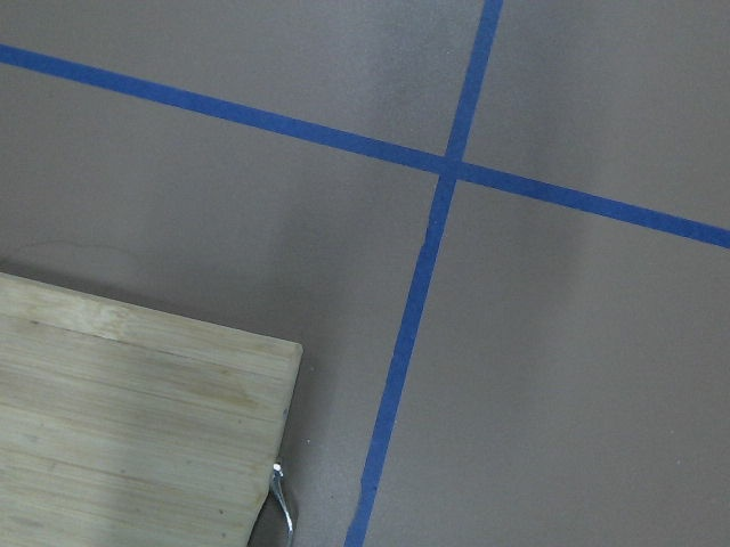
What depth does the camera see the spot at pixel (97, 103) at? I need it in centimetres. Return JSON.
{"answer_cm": 29.9}
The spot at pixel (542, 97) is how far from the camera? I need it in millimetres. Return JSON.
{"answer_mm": 305}
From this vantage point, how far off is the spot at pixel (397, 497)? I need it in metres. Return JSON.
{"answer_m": 0.296}
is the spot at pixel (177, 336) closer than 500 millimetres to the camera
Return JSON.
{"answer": true}
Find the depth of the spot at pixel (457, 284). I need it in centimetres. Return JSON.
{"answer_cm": 30.1}
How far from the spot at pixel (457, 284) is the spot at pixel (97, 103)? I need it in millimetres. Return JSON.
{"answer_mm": 229}
